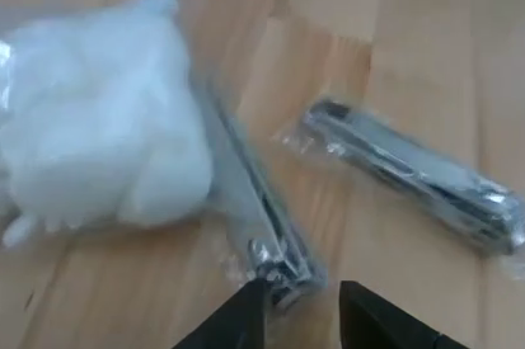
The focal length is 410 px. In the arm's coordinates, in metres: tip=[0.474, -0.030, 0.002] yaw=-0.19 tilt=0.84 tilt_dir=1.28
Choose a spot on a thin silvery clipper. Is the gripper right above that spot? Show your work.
Thin silvery clipper: pixel (266, 231)
Where the gripper would land: (302, 309)
Error right in the picture ≈ -0.010 m
Error up in the picture ≈ 0.021 m
Picture right, in the arm's axes = (cos(yaw), sin(yaw)) = (cos(-0.19), sin(-0.19)) = (0.982, -0.189)
Picture up, in the arm's axes = (-sin(yaw), cos(yaw)) = (0.189, 0.982)
Move = error right × picture right + error up × picture up = -0.010 × (0.982, -0.189) + 0.021 × (0.189, 0.982) = (-0.006, 0.023) m
Goal = tip + move = (0.474, -0.030) + (-0.006, 0.023) = (0.468, -0.007) m
Distance to move = √((-0.006)² + 0.023²) = 0.024 m
Lined up (within 0.02 m)? 0.024 ≥ 0.02, so no
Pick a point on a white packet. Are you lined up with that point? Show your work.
White packet: pixel (64, 136)
Where the gripper would land: (302, 309)
Error right in the picture ≈ -0.063 m
Error up in the picture ≈ 0.032 m
Picture right, in the arm's axes = (cos(yaw), sin(yaw)) = (cos(-0.19), sin(-0.19)) = (0.982, -0.189)
Picture up, in the arm's axes = (-sin(yaw), cos(yaw)) = (0.189, 0.982)
Move = error right × picture right + error up × picture up = -0.063 × (0.982, -0.189) + 0.032 × (0.189, 0.982) = (-0.056, 0.043) m
Goal = tip + move = (0.474, -0.030) + (-0.056, 0.043) = (0.418, 0.013) m
Distance to move = √((-0.056)² + 0.043²) = 0.071 m
Lined up (within 0.02 m)? 0.071 ≥ 0.02, so no
